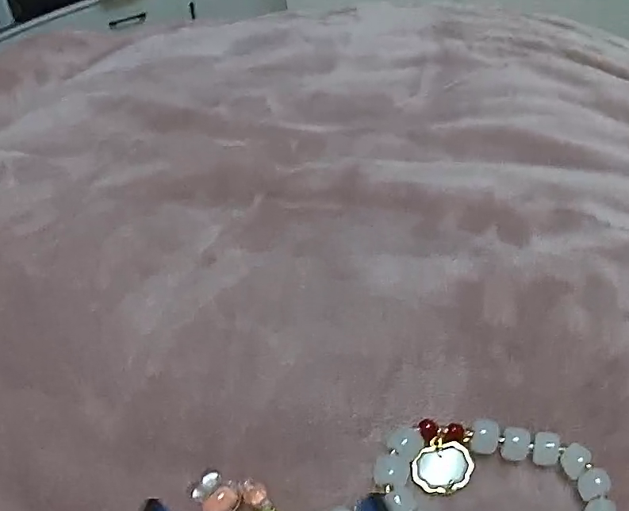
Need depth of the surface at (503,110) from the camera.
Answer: 29.8 centimetres.
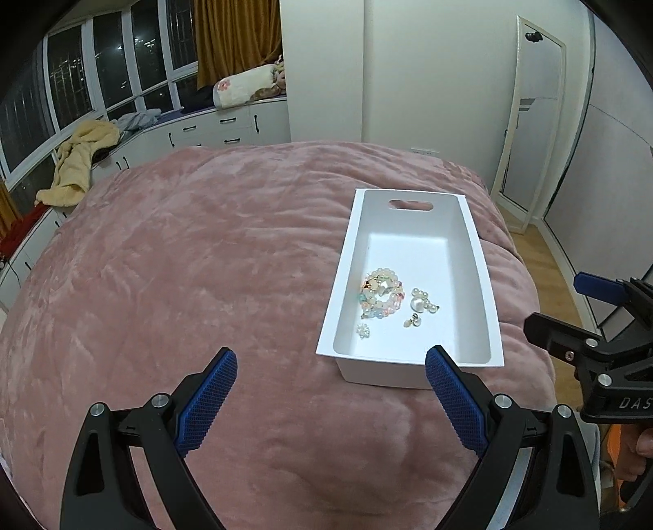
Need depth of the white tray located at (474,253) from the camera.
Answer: 27.6 centimetres.
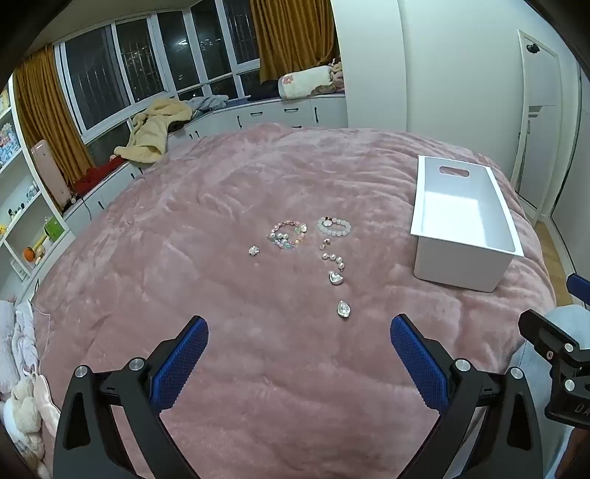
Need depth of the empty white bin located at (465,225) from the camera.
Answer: 38.5 centimetres.
